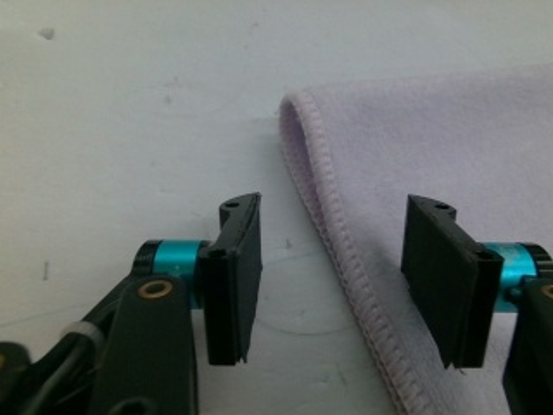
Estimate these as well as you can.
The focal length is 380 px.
the spot at <332, 255> distance from lens (mm):
111
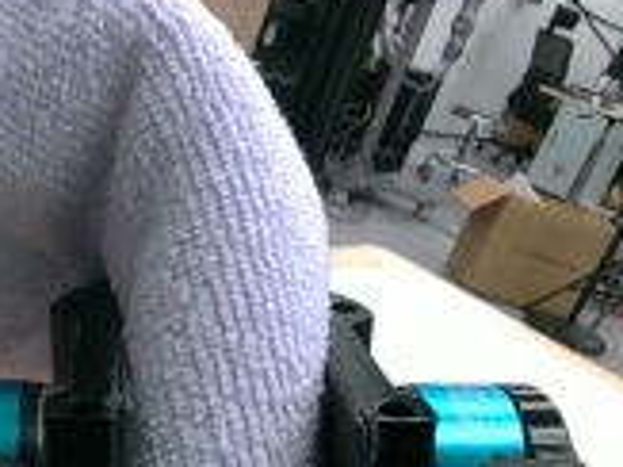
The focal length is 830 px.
the spot at <422, 311> distance from lens (mm):
741
